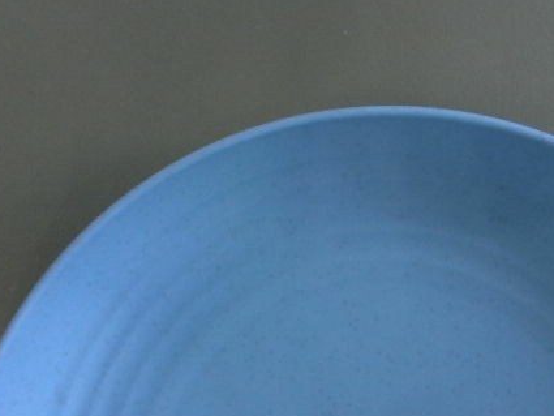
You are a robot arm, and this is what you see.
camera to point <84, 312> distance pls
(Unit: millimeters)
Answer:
174 millimeters
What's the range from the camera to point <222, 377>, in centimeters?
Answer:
18.2 centimeters
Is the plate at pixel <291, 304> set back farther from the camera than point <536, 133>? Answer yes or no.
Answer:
yes
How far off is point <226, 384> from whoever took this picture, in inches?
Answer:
7.2 inches
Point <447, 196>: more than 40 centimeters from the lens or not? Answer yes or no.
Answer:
no
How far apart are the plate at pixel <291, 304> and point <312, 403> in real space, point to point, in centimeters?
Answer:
2.9 centimeters
